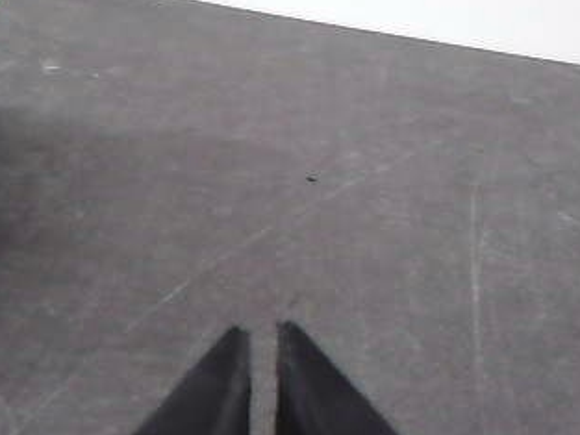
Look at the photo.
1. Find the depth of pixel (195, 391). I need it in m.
0.102 meters from the camera.
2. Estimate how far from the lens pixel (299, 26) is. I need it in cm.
Approximately 70.0 centimeters.
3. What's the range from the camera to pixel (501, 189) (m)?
Around 0.507 meters.
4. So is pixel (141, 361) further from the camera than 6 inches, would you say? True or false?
True.
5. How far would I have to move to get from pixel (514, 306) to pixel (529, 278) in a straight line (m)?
approx 0.030 meters
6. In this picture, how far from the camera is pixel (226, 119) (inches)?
Approximately 20.4 inches.
